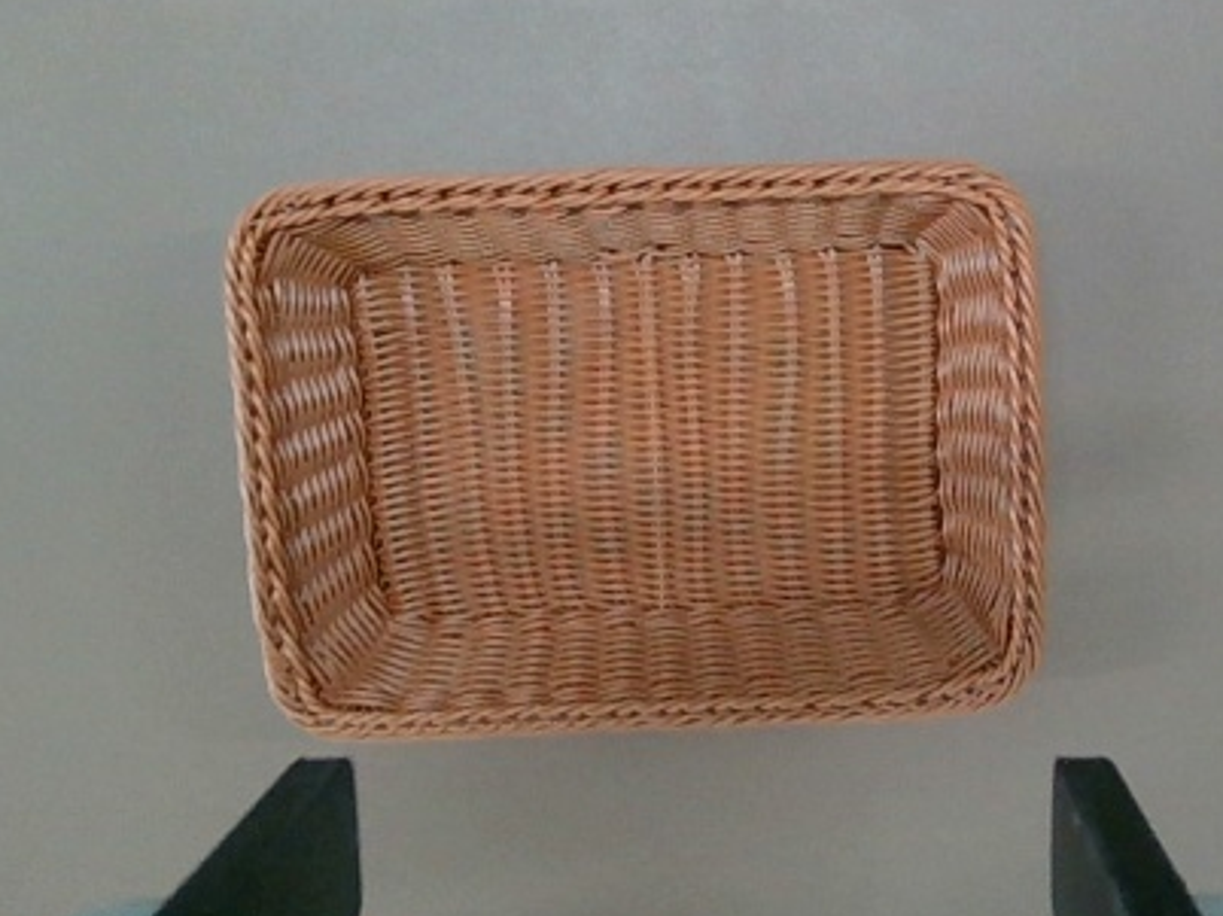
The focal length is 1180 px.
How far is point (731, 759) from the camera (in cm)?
58.5
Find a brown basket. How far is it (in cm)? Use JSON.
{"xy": [640, 445], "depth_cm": 56.5}
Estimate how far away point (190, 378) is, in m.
0.556
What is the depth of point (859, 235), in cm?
54.8
